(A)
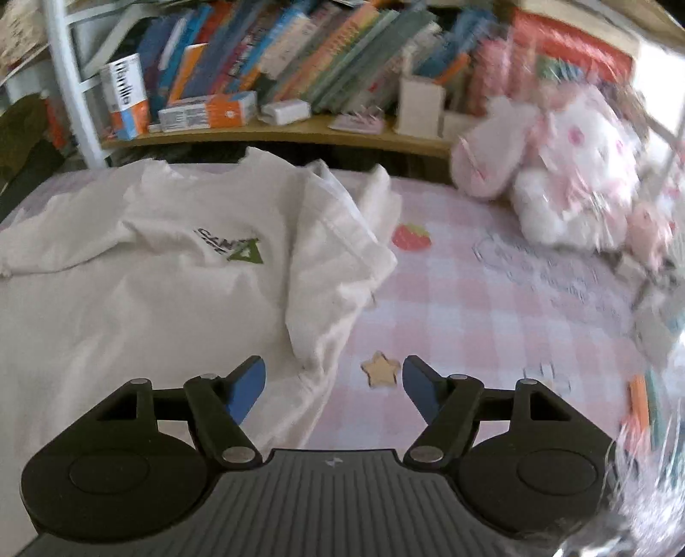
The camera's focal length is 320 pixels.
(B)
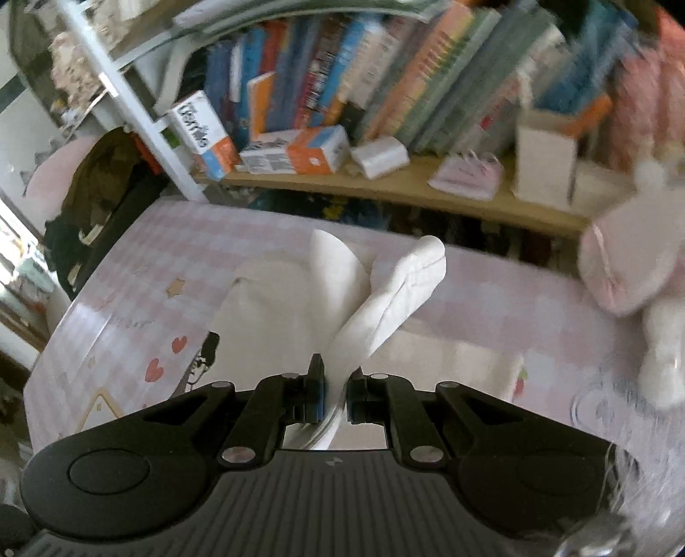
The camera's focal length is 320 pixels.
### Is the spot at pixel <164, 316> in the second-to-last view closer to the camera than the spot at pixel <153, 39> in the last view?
Yes.

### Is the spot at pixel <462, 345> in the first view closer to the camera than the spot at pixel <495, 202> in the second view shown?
Yes.

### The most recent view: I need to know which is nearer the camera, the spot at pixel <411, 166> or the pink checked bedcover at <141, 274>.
spot at pixel <411, 166>

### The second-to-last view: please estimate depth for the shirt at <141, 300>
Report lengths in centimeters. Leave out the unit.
23.9

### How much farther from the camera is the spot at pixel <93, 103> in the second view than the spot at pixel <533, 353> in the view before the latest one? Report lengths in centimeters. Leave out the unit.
35.6

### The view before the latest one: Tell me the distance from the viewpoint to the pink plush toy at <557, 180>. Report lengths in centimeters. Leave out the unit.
23.9

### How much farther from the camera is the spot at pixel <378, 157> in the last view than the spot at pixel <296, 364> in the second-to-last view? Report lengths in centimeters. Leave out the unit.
11.3

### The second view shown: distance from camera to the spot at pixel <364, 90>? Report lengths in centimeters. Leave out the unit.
31.0

